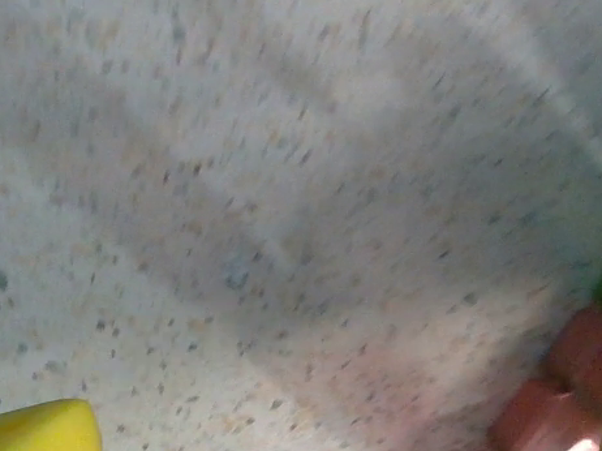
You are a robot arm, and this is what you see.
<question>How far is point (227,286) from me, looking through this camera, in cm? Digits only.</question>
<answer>15.1</answer>
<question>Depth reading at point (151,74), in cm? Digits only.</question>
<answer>15.2</answer>
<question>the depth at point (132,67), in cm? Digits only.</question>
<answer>15.2</answer>
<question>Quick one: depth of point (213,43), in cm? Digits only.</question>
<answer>15.3</answer>
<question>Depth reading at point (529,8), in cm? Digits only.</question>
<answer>16.1</answer>
